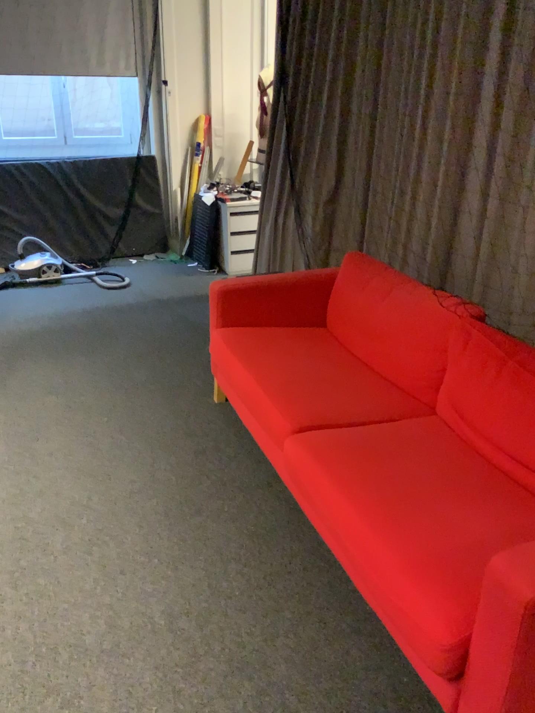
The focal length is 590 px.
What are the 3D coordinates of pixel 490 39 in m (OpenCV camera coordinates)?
(0.89, -1.23, 2.35)

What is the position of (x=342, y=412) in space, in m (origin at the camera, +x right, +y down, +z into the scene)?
(0.27, 0.23, 2.12)

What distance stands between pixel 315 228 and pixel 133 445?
5.91 ft

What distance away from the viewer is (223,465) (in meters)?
2.50

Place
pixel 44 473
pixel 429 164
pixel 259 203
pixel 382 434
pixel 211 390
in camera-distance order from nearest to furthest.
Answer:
pixel 382 434 < pixel 44 473 < pixel 429 164 < pixel 211 390 < pixel 259 203

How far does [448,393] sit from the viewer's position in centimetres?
215

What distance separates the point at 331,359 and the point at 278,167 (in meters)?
1.90

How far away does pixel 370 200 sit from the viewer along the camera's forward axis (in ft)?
10.9

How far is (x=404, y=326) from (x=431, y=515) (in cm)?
97

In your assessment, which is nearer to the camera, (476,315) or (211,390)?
(476,315)

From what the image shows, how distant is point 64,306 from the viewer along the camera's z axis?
430cm

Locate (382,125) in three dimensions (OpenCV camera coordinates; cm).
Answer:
(61, -118, 311)

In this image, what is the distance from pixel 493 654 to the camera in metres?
1.17

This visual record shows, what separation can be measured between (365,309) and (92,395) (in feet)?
4.81

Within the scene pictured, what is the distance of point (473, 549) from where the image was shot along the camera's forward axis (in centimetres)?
146

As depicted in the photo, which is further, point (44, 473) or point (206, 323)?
point (206, 323)

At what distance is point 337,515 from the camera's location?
163 centimetres

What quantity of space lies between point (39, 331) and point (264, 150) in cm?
195

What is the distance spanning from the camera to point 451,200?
2.72m

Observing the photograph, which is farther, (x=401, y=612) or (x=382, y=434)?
(x=382, y=434)

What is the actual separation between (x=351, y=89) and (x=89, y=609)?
2.88m

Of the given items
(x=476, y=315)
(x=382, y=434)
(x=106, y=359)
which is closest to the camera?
(x=382, y=434)

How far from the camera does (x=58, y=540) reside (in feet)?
6.77
